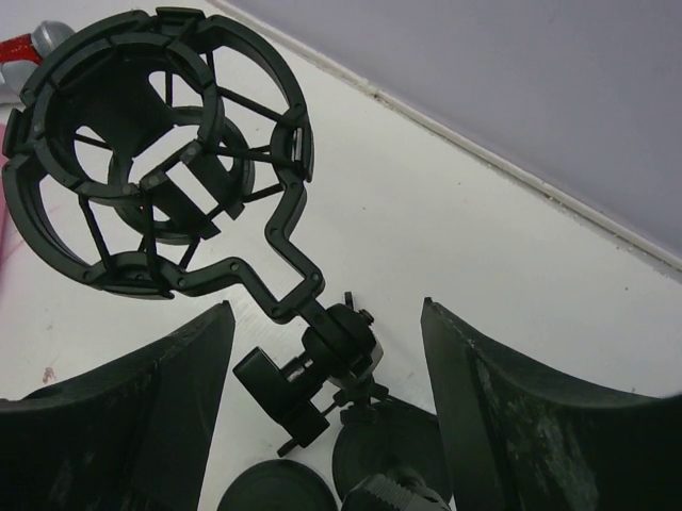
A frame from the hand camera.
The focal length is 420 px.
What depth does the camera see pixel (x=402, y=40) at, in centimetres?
approximately 45.0 cm
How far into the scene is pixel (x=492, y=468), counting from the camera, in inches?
approximately 3.1 in
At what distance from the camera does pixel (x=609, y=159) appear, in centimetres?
approximately 40.3 cm
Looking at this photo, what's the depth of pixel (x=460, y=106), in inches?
approximately 18.6 in
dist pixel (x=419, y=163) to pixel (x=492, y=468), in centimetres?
approximately 43.6 cm
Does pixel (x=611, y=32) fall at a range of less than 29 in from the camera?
yes
